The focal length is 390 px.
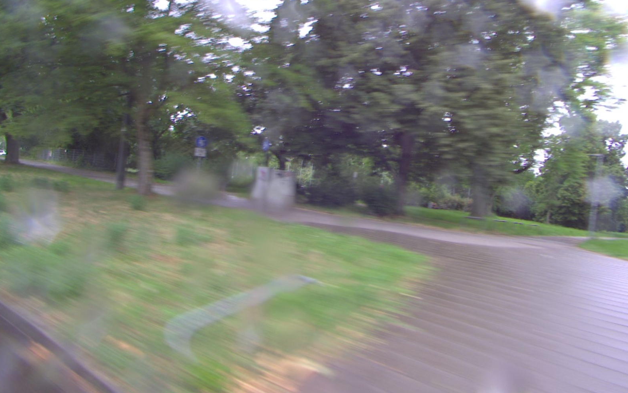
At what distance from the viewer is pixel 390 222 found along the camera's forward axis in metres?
14.2

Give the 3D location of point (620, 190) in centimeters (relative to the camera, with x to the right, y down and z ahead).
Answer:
(3563, -63, 4489)

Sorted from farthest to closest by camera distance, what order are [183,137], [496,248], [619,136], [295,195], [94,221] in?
[619,136] > [183,137] > [295,195] > [496,248] > [94,221]

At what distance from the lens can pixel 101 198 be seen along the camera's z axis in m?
10.7

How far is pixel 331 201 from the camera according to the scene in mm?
16983

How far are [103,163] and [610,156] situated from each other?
5969cm

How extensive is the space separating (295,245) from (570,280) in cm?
483

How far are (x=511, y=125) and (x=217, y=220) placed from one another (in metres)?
8.93

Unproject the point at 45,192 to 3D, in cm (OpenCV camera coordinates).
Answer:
(-753, -10, 1120)

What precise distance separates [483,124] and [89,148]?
98.0ft

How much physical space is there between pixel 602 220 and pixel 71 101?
62.2 meters

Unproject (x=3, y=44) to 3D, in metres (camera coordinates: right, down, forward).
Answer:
(-7.66, -3.61, 9.88)

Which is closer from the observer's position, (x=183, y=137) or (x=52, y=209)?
(x=52, y=209)

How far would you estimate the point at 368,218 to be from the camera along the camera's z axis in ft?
47.8

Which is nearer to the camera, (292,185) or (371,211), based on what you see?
(371,211)

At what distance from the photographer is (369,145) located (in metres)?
13.7

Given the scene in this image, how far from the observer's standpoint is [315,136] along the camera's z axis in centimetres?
1730

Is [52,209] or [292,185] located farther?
[292,185]

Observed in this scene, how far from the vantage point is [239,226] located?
8.62 m

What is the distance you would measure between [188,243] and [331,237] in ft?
10.4

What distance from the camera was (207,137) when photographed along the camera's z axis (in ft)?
73.4

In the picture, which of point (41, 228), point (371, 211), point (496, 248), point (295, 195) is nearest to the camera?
point (41, 228)

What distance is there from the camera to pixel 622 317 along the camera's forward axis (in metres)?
4.91
